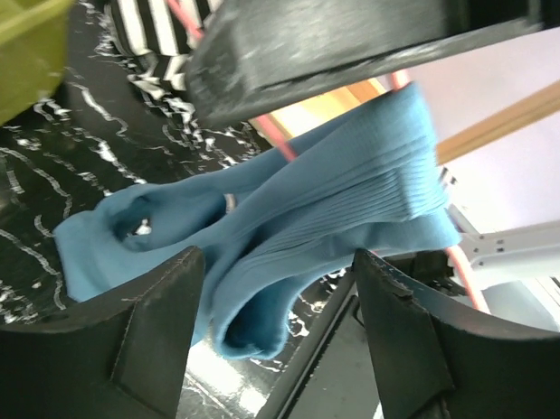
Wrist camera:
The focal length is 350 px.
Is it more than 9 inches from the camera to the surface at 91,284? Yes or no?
yes
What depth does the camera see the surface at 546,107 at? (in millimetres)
~385 millimetres
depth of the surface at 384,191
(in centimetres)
~10.8 centimetres
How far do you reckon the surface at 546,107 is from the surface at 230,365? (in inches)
~18.7 inches
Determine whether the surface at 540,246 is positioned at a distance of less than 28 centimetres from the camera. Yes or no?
no
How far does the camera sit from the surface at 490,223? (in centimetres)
~77.4 centimetres
